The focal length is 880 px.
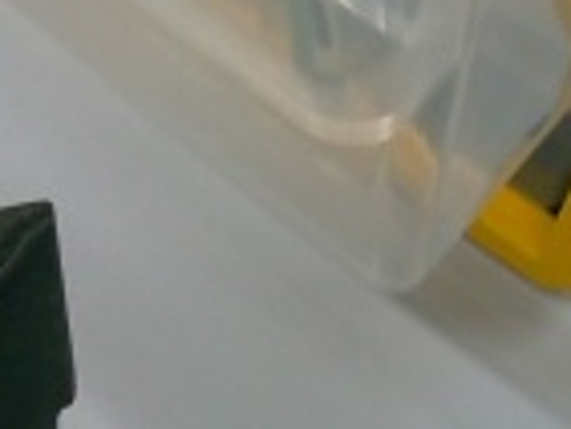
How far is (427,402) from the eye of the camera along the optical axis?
26.4cm

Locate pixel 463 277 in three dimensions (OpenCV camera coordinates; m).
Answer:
(0.058, 0.020, 0.283)

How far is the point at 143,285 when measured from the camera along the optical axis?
0.285 meters

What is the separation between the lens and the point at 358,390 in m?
0.266

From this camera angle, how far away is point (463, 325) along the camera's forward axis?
10.81 inches

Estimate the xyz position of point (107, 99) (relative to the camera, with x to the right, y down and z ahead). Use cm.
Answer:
(-6.1, -4.1, 32.0)

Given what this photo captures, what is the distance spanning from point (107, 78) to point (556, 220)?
167mm

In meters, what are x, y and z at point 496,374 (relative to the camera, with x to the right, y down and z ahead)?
(0.065, 0.049, 0.267)

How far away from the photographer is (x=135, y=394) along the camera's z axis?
0.269m

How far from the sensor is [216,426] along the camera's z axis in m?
0.263

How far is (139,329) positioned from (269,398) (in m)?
0.045

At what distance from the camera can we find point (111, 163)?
0.307m

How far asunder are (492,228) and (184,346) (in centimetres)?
10.0

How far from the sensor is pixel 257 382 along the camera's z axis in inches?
10.59

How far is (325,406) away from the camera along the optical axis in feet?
0.868
